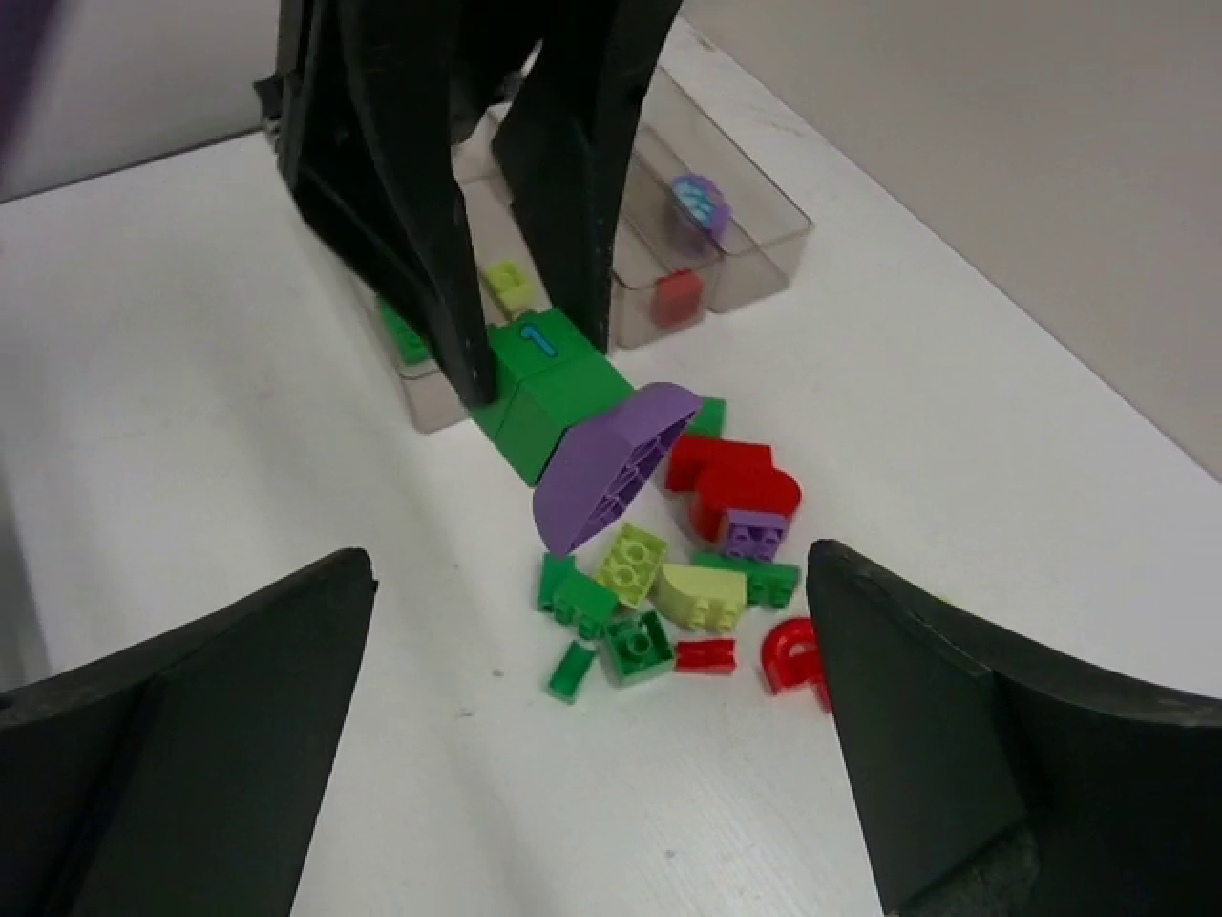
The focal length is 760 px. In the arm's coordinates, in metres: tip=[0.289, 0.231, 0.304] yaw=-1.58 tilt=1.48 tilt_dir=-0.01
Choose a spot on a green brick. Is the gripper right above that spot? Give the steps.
Green brick: pixel (770, 581)
Spot straight below the gripper: (559, 821)
Gap right in the picture ≈ 0.114 m
Gap up in the picture ≈ 0.120 m
Picture right, in the arm's axes = (cos(yaw), sin(yaw)) = (cos(-1.58), sin(-1.58)) = (-0.009, -1.000)
Picture up, in the arm's axes = (-sin(yaw), cos(yaw)) = (1.000, -0.009)
Move = gap right × picture right + gap up × picture up = 0.114 × (-0.009, -1.000) + 0.120 × (1.000, -0.009) = (0.119, -0.115) m
New position = tip + move = (0.289, 0.231) + (0.119, -0.115) = (0.408, 0.116) m
Length of the move = √(0.119² + (-0.115)²) = 0.165 m
Lined up (within 0.02 m)? 0.165 ≥ 0.02, so no
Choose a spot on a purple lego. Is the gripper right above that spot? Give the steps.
Purple lego: pixel (604, 459)
Spot straight below the gripper: (559, 821)
Gap right in the picture ≈ 0.006 m
Gap up in the picture ≈ 0.049 m
Picture right, in the arm's axes = (cos(yaw), sin(yaw)) = (cos(-1.58), sin(-1.58)) = (-0.009, -1.000)
Picture up, in the arm's axes = (-sin(yaw), cos(yaw)) = (1.000, -0.009)
Move = gap right × picture right + gap up × picture up = 0.006 × (-0.009, -1.000) + 0.049 × (1.000, -0.009) = (0.049, -0.006) m
New position = tip + move = (0.289, 0.231) + (0.049, -0.006) = (0.338, 0.225) m
Length of the move = √(0.049² + (-0.006)²) = 0.049 m
Lined up (within 0.02 m)? 0.049 ≥ 0.02, so no
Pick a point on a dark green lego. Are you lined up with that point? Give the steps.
Dark green lego: pixel (638, 650)
Spot straight below the gripper: (559, 821)
Gap right in the picture ≈ 0.040 m
Gap up in the picture ≈ 0.085 m
Picture right, in the arm's axes = (cos(yaw), sin(yaw)) = (cos(-1.58), sin(-1.58)) = (-0.009, -1.000)
Picture up, in the arm's axes = (-sin(yaw), cos(yaw)) = (1.000, -0.009)
Move = gap right × picture right + gap up × picture up = 0.040 × (-0.009, -1.000) + 0.085 × (1.000, -0.009) = (0.085, -0.041) m
New position = tip + move = (0.289, 0.231) + (0.085, -0.041) = (0.374, 0.190) m
Length of the move = √(0.085² + (-0.041)²) = 0.094 m
Lined up (within 0.02 m)? 0.094 ≥ 0.02, so no
